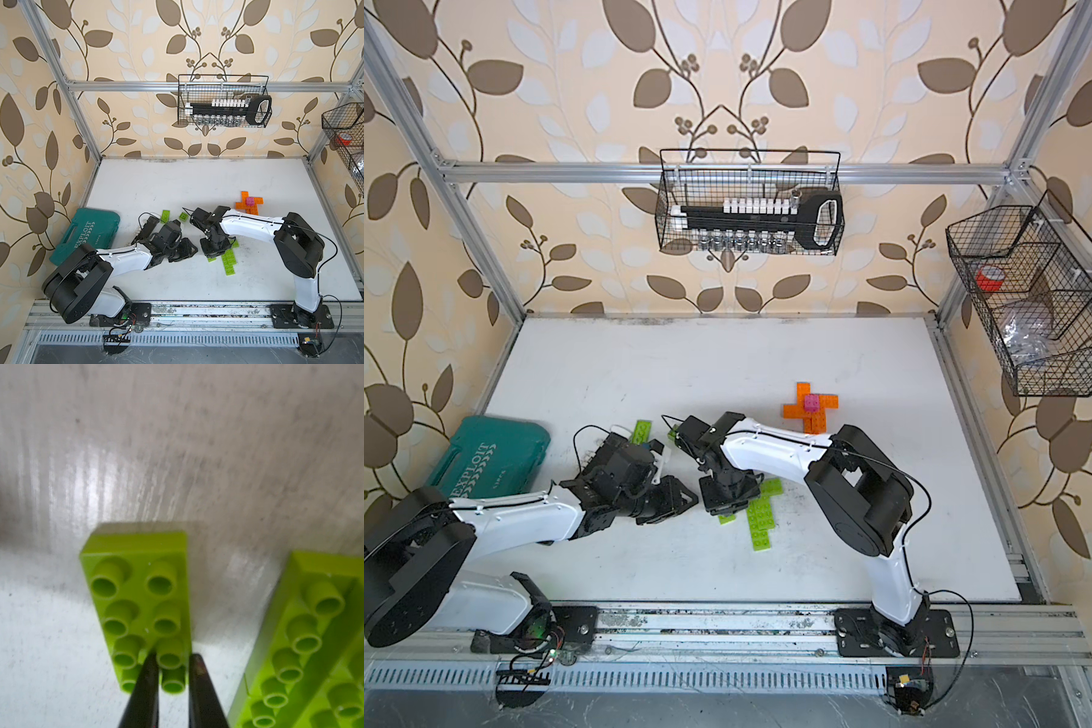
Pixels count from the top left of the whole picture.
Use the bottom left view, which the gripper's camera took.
sideways and up-down gripper shift to the lime-green oblong brick at x=138, y=588: Left 1 cm, then up 4 cm
